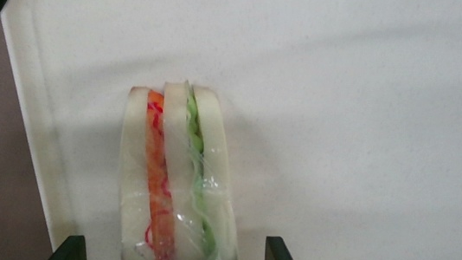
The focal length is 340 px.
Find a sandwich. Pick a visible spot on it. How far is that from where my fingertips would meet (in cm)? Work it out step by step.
Where the fingertips would meet: pixel (178, 243), depth ≈ 16.3 cm
Sandwich: pixel (176, 211), depth ≈ 14.1 cm
Ahead = object depth − fingertip depth = 14.1 − 16.3 = -2.2 cm
Right of the fingertips ≈ 0.1 cm
Down from the fingertips ≈ -2.1 cm
Total distance = √(ahead² + right² + down²) = √((-2.2)² + 0.1² + (-2.1)²) = 3.0 cm
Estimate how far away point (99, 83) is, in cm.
18.8
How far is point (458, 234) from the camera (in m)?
0.187
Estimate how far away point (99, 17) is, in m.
0.181
